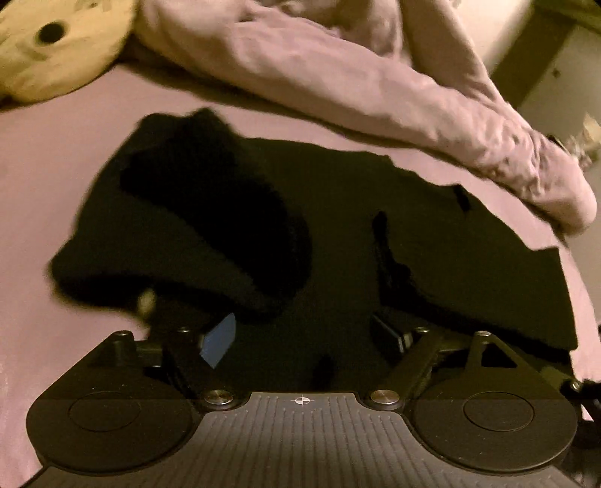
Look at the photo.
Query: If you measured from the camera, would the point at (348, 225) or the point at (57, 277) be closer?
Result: the point at (57, 277)
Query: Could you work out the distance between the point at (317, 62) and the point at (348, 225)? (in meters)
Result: 0.248m
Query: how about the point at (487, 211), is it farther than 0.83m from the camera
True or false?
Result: false
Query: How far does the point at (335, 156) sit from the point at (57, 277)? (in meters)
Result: 0.294m
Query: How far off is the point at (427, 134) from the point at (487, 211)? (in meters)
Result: 0.162m
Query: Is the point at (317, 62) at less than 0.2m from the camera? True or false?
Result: false
